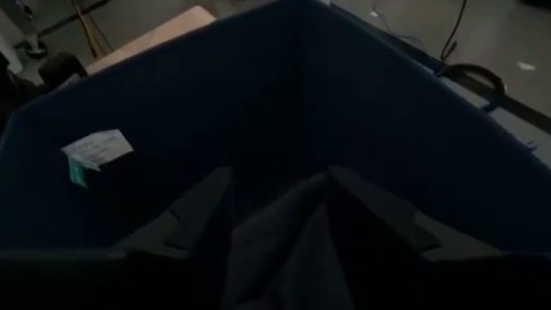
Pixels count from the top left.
What length does the white tag at x=103, y=146 have?
=> around 0.046 m
